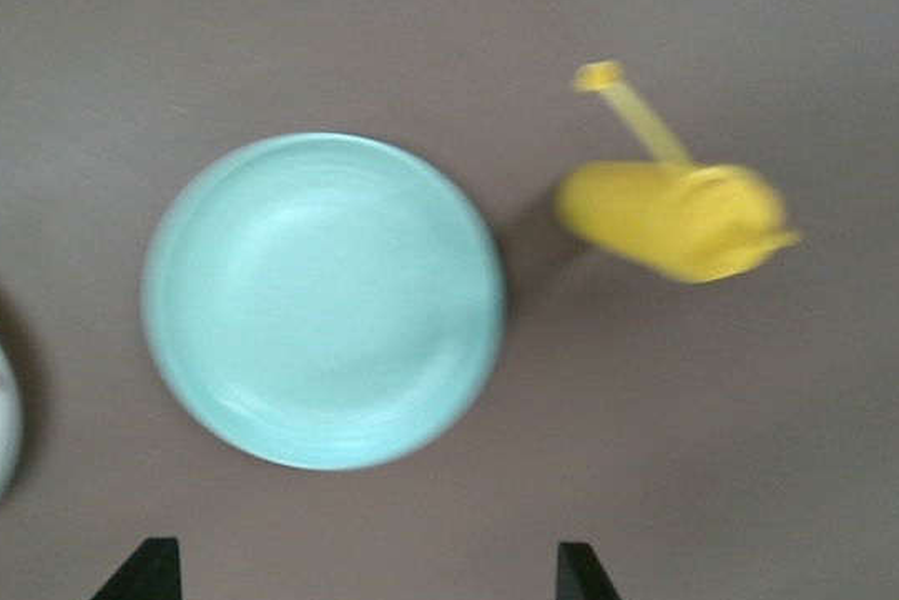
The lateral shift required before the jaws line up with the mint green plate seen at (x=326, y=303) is 4 centimeters to the left.
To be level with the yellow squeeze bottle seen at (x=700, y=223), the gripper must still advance 9 centimeters.
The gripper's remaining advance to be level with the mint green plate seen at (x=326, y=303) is 23 centimeters.
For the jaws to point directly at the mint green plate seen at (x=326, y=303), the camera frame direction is up.
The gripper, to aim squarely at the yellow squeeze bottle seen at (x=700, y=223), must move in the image up.
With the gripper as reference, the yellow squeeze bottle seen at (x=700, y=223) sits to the right.
